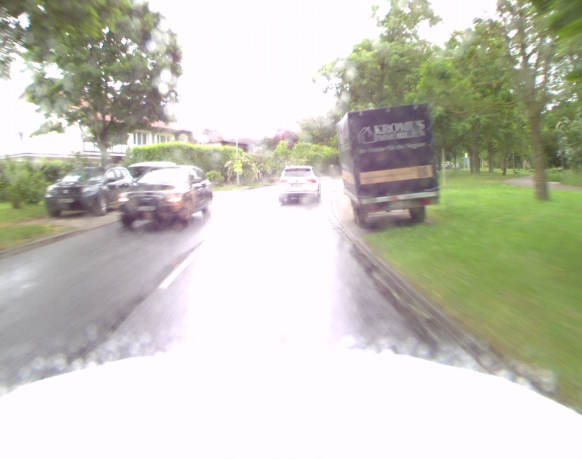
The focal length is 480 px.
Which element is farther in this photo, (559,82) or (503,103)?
(503,103)

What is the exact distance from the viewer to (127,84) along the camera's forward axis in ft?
65.9

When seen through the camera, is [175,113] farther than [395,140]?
Yes

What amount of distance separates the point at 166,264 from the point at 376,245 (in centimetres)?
381

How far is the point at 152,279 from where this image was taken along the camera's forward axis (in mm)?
6802

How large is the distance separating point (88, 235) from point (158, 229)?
5.67ft

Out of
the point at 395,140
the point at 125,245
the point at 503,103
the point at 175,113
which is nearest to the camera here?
the point at 125,245

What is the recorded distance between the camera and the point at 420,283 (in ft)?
20.5

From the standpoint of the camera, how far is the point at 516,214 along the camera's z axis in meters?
11.4

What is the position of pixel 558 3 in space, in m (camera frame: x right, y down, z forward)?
(2.30, -1.96, 4.16)

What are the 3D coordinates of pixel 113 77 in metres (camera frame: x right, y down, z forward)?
(-7.78, -6.52, 19.79)

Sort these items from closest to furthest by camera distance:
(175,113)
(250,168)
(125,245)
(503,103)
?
(125,245)
(503,103)
(175,113)
(250,168)

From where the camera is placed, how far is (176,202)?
12.8 metres

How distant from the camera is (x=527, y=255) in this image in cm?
731

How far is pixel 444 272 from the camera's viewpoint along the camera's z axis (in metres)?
6.73

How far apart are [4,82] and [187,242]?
10138 millimetres

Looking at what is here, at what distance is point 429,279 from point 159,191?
8.40m

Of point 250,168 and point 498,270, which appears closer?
point 498,270

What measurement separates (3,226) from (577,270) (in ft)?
40.1

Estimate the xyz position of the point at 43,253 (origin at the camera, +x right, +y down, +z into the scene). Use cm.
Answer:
(-460, 41, 871)

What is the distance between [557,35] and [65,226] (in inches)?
435

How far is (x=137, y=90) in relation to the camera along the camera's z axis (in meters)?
19.3

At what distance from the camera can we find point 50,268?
24.7 feet
